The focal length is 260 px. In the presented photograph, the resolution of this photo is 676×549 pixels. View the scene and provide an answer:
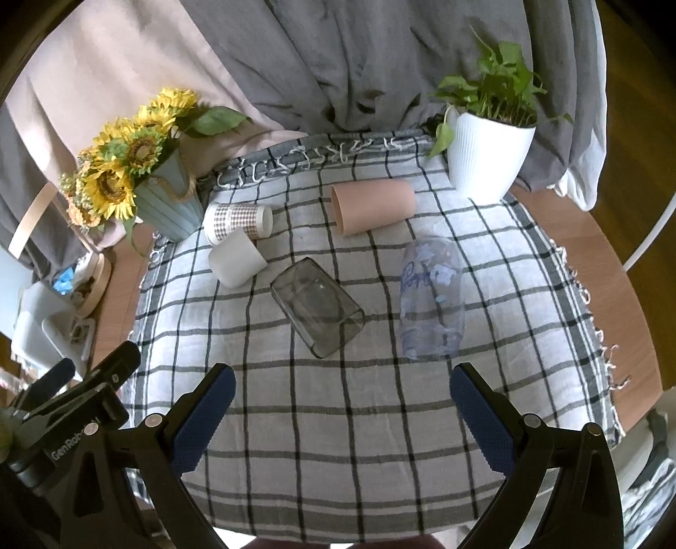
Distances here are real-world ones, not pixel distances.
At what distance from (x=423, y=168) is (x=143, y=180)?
18.78 inches

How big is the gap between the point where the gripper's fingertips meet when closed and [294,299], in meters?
0.147

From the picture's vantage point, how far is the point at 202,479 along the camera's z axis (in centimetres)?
21.9

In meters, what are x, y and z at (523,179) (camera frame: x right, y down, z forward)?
(0.348, -0.211, 0.375)

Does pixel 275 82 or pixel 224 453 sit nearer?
pixel 224 453

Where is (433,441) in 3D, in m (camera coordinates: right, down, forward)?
(0.092, 0.153, 0.219)

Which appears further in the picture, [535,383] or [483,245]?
[483,245]

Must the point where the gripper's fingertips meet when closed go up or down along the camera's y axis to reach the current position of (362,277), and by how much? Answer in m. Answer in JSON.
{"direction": "up", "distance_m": 0.052}

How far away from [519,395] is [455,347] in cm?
10.9

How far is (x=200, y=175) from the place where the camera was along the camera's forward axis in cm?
45.7

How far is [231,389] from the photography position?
10.0cm

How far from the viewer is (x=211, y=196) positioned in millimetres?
478

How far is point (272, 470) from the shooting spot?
224 millimetres

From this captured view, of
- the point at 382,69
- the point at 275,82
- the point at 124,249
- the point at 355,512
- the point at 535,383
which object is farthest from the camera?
the point at 124,249

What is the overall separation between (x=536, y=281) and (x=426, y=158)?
0.996ft

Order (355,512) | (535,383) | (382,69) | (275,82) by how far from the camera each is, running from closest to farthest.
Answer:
1. (355,512)
2. (535,383)
3. (382,69)
4. (275,82)

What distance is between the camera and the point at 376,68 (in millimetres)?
291

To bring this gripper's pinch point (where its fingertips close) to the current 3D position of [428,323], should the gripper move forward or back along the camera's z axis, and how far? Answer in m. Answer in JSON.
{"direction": "forward", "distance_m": 0.093}

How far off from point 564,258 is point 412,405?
0.322 meters

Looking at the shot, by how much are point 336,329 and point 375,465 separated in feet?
0.520

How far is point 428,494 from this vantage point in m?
0.190

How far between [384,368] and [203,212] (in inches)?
17.52

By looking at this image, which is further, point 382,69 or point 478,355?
point 382,69

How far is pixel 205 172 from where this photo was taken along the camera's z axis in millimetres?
459

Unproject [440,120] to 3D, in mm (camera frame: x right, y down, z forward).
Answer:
(193, -333, 407)

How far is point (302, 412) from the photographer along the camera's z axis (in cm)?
25.5

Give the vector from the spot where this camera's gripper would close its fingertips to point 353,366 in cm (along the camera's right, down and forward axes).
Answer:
(1.2, 4.6, 14.4)
